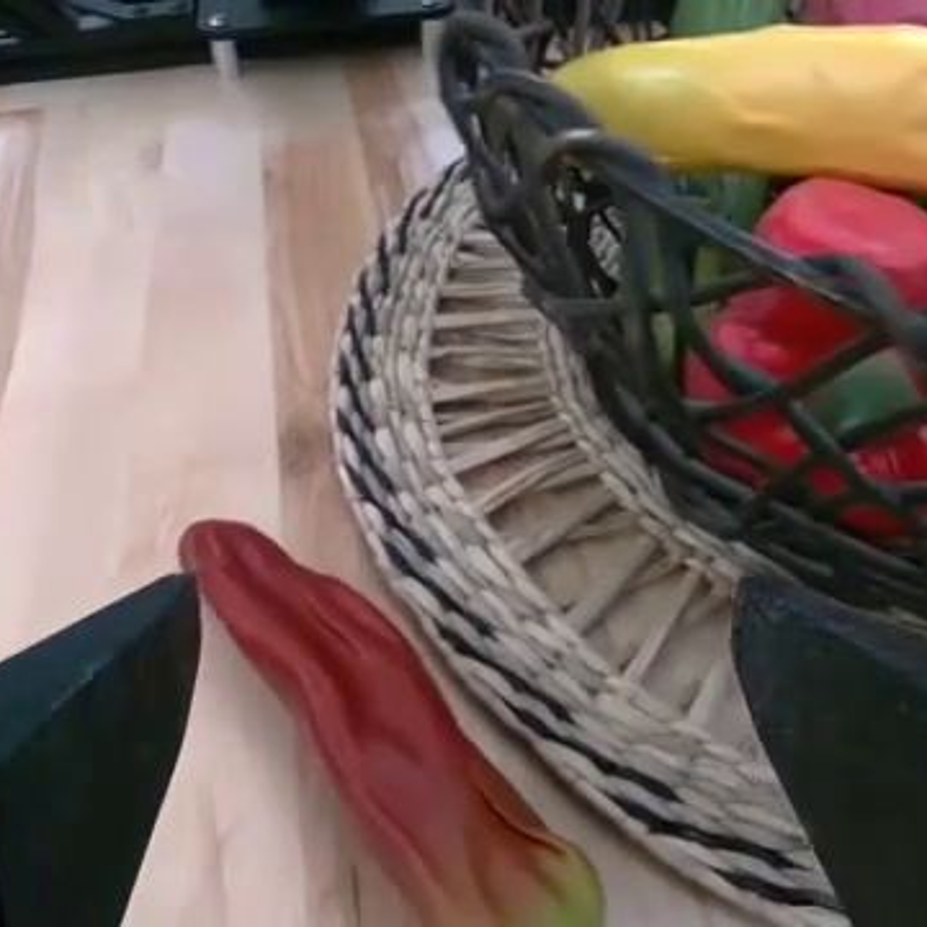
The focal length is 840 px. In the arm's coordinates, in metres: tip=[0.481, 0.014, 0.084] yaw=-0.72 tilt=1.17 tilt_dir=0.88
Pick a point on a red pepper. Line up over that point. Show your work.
Red pepper: pixel (382, 735)
Where the gripper would land: (466, 811)
Offset right in the picture ~ -0.015 m
Offset up in the picture ~ 0.014 m
Picture right, in the arm's axes = (cos(yaw), sin(yaw)) = (cos(-0.72), sin(-0.72)) = (0.752, -0.659)
Picture up, in the arm's axes = (-sin(yaw), cos(yaw)) = (0.659, 0.752)
Move = offset right * picture right + offset up * picture up = -0.015 * (0.752, -0.659) + 0.014 * (0.659, 0.752) = (-0.002, 0.020) m
Goal = tip + move = (0.481, 0.014) + (-0.002, 0.020) = (0.479, 0.034) m
Length of the move = sqrt((-0.002)**2 + 0.020**2) = 0.02010 m
Lined up to begin with (within 0.02 m)? 0.02010 >= 0.02, so no
